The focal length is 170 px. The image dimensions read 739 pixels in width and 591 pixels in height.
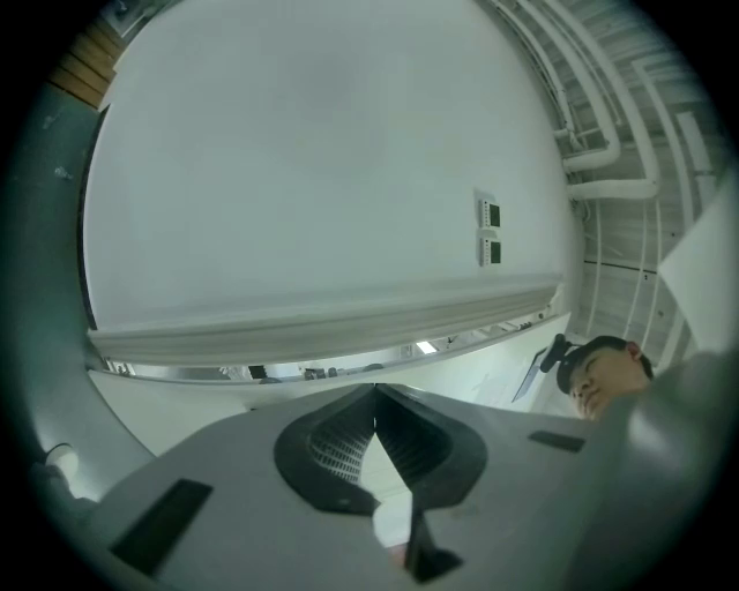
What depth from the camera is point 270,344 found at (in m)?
0.432

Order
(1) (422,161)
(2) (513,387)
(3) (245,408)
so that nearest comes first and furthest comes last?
(3) (245,408) < (1) (422,161) < (2) (513,387)

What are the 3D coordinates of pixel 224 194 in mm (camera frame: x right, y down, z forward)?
(-376, -268, 332)

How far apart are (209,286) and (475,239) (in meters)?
0.817

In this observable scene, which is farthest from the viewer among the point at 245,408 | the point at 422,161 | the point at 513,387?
the point at 513,387

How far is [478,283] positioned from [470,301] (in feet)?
0.238

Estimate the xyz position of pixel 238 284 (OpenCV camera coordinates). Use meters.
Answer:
(-0.346, -0.036, 0.393)

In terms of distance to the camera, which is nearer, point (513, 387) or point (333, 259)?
point (333, 259)

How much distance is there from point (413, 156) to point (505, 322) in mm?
737

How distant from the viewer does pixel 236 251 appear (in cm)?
37.4

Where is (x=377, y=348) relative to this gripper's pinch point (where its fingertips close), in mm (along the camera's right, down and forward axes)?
(12, 99, 407)

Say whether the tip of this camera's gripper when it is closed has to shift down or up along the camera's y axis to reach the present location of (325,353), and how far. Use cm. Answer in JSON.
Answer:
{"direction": "down", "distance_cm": 10.8}

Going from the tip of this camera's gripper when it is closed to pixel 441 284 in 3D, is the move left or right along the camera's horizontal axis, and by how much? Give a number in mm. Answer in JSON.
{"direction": "right", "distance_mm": 215}

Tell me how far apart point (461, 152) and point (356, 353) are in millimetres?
742

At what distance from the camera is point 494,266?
0.561 m

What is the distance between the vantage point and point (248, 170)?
13.13 inches

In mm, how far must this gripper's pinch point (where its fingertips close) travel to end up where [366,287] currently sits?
371

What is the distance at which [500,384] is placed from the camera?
57.8 centimetres

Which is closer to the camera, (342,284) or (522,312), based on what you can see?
(342,284)

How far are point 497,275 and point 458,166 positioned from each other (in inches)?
16.14

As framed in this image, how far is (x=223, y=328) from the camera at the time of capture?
0.385 metres

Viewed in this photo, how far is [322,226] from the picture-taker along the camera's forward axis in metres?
0.412

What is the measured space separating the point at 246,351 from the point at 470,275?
729 mm

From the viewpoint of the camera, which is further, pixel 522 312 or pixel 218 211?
pixel 522 312

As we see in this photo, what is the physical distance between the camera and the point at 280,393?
1.124 feet

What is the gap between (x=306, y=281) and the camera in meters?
0.433

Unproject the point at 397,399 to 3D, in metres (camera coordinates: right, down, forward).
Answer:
(0.014, 0.054, 0.084)
